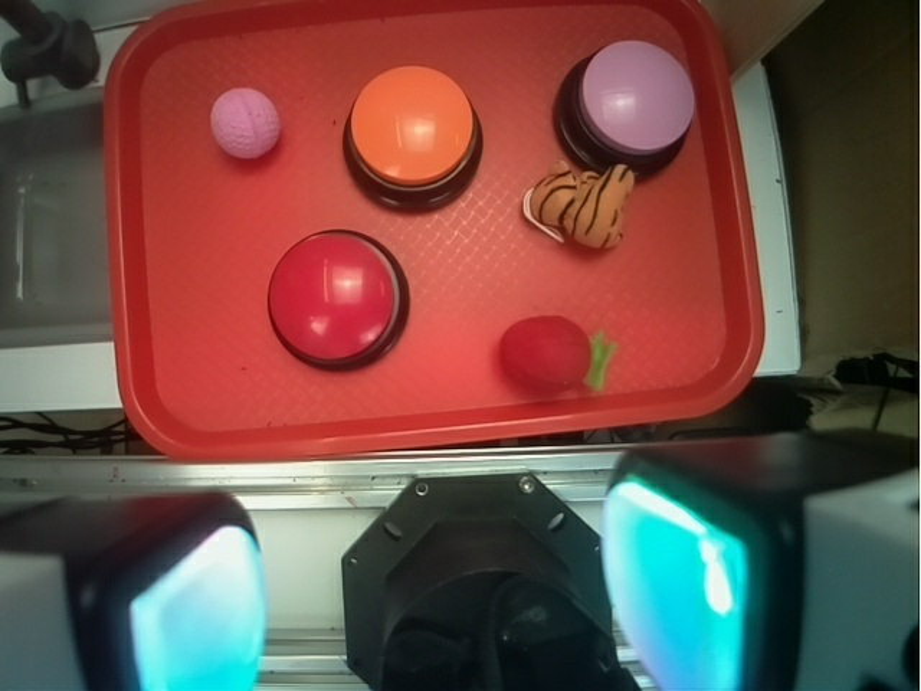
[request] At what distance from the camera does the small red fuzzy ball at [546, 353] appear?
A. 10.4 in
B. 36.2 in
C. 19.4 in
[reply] A
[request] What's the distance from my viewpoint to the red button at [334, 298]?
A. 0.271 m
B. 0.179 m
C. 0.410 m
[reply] A
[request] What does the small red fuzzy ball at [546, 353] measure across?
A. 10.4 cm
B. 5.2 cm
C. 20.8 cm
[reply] B
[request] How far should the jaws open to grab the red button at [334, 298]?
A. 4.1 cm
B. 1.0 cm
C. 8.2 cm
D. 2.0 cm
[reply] C
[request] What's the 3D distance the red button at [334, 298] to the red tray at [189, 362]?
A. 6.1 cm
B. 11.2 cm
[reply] B
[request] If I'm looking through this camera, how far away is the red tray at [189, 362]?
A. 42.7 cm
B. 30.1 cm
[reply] B
